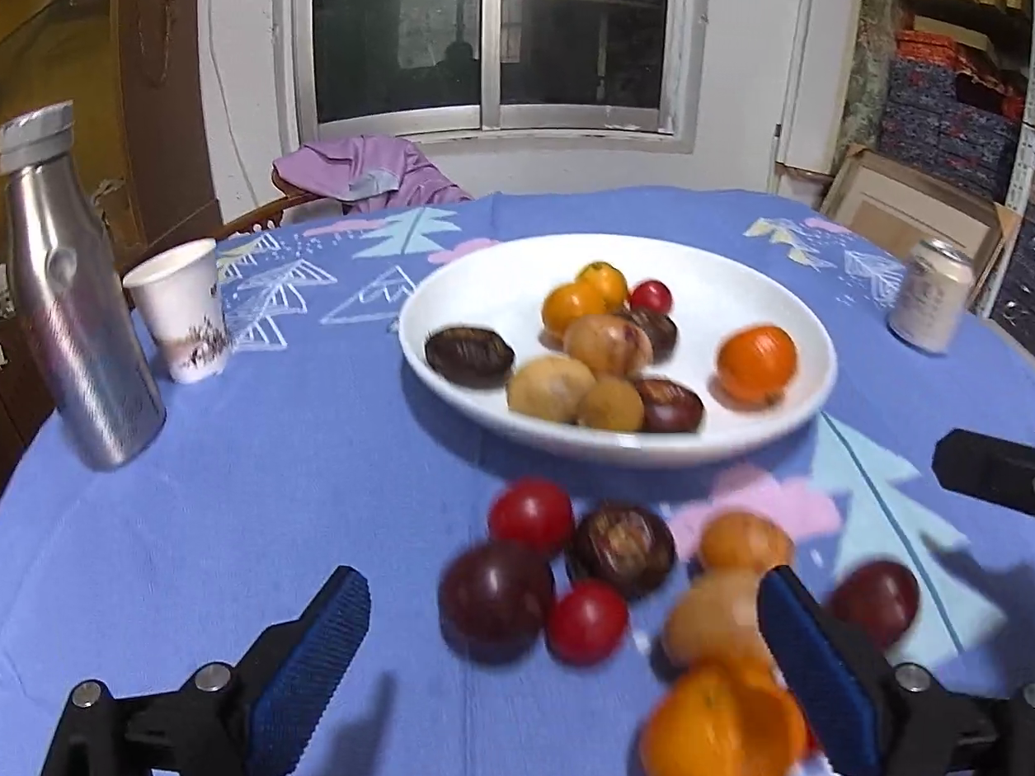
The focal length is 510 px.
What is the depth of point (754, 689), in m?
0.12
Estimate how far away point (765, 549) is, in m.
0.16
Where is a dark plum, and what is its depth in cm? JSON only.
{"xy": [496, 592], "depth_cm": 15.0}
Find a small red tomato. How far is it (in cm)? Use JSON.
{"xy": [587, 621], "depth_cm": 15.4}
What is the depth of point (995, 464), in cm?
10.5
